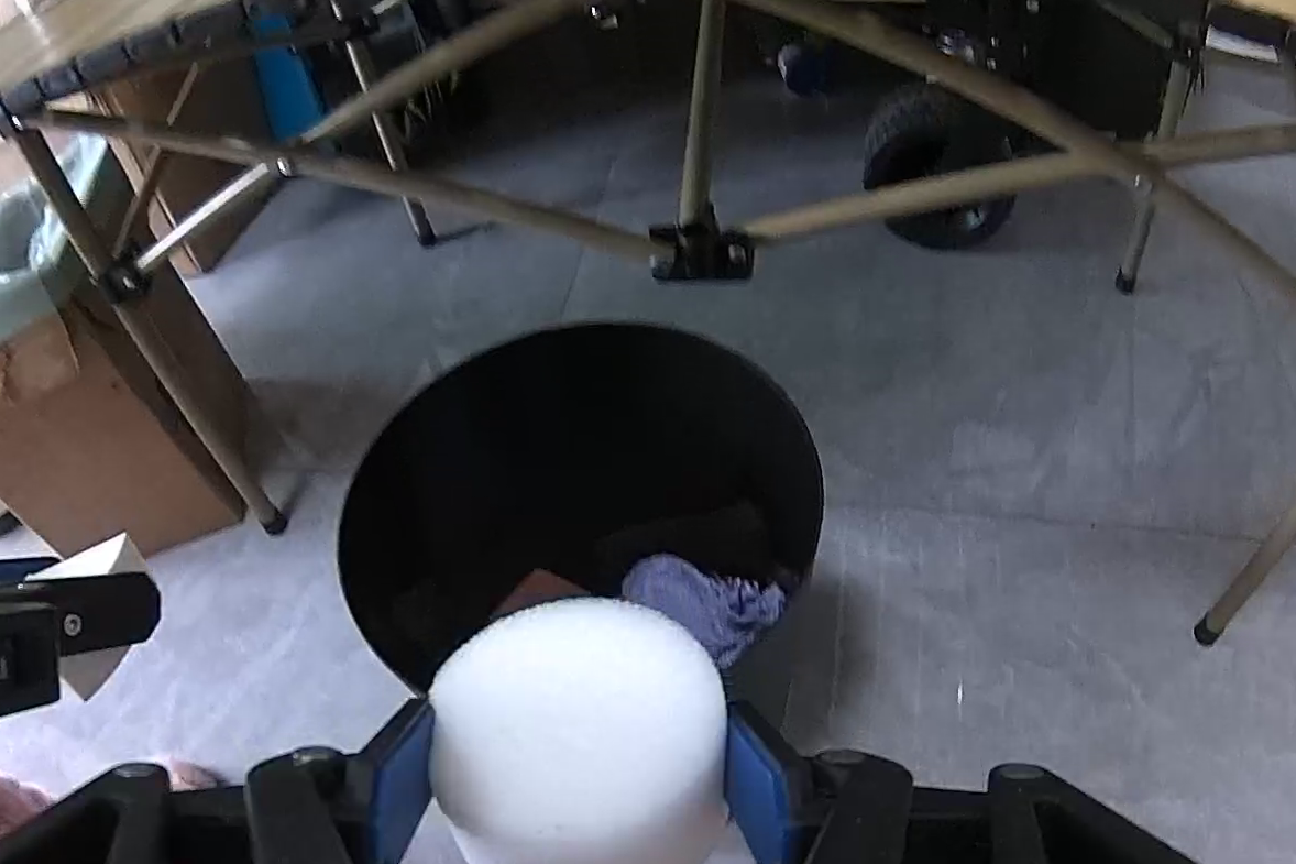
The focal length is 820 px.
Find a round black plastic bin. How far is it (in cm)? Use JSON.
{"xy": [586, 449], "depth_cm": 48.0}
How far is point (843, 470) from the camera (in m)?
0.665
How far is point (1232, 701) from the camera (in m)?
0.478
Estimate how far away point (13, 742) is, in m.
0.655
